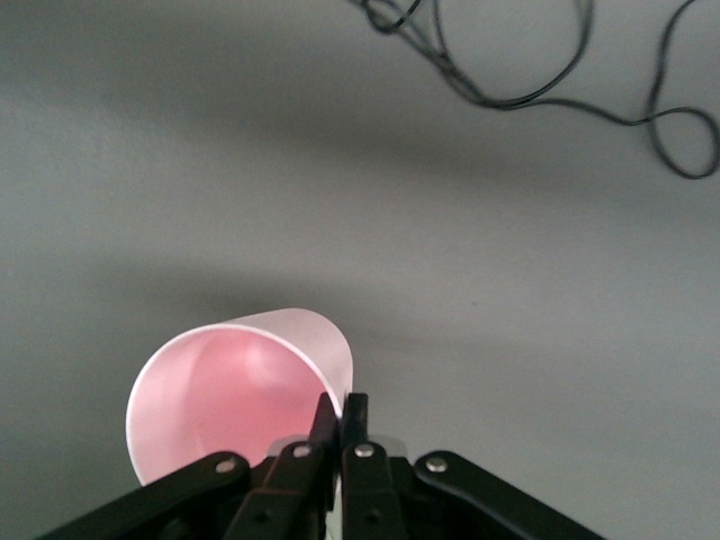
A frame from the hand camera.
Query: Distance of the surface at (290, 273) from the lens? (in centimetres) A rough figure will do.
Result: 37 cm, roughly.
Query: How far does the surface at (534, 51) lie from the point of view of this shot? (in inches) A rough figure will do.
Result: It's about 14 in away.
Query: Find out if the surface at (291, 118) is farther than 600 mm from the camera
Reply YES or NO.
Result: NO.
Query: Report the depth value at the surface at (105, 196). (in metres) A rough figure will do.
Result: 0.37 m.
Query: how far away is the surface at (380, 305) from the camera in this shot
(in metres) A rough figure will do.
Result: Estimated at 0.38 m.
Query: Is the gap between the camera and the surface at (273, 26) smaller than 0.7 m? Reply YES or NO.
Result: YES.
